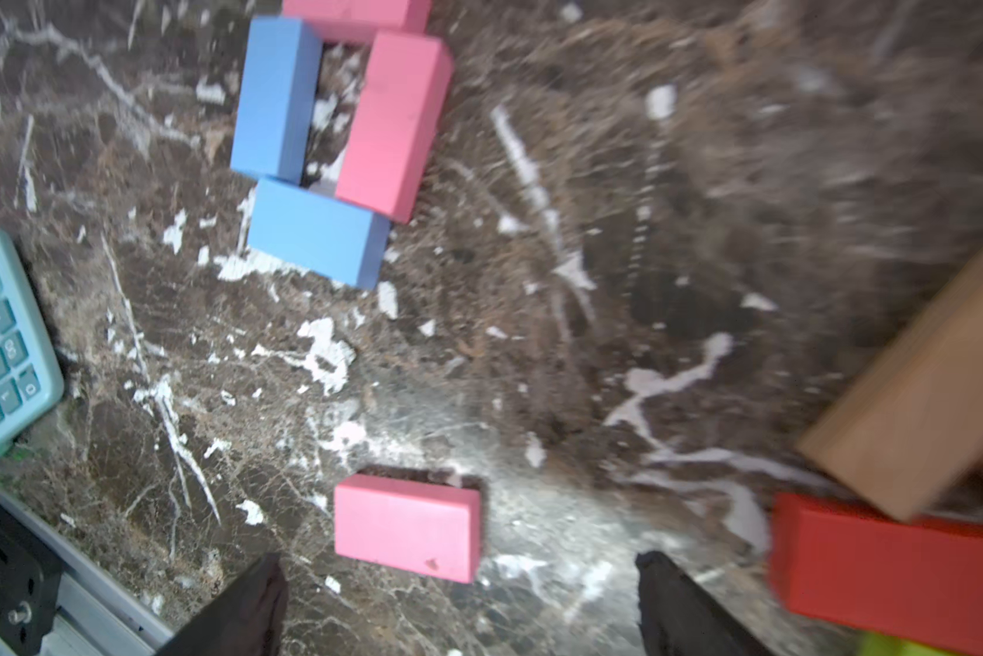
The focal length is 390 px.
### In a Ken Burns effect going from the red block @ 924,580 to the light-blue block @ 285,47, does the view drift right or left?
left

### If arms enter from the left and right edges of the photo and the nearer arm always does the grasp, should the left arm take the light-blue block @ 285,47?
yes

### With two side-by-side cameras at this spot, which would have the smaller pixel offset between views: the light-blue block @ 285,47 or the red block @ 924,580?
the light-blue block

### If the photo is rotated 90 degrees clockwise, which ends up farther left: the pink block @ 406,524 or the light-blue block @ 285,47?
the pink block

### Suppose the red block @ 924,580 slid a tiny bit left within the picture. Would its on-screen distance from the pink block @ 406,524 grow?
no

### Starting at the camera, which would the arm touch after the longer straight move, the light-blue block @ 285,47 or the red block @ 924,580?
the light-blue block

